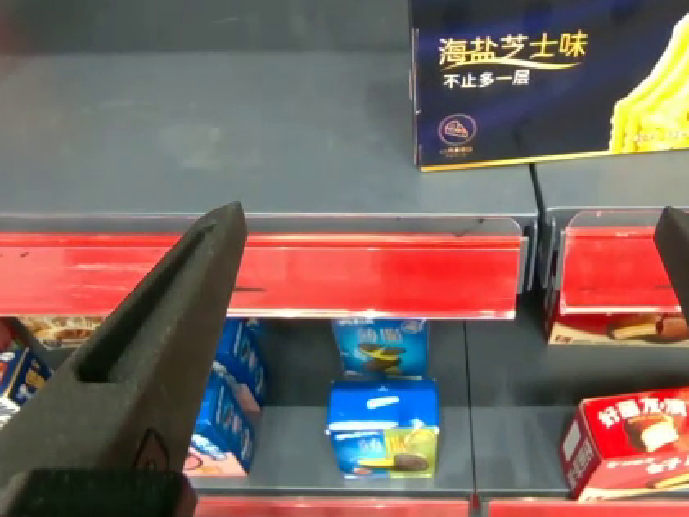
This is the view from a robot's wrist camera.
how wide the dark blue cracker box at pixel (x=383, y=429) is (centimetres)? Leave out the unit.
9.3
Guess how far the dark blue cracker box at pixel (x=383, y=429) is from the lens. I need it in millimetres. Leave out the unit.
458
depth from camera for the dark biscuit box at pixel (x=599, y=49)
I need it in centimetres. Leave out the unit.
21.7
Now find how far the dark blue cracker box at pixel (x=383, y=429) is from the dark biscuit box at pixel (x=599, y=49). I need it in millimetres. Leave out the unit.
356
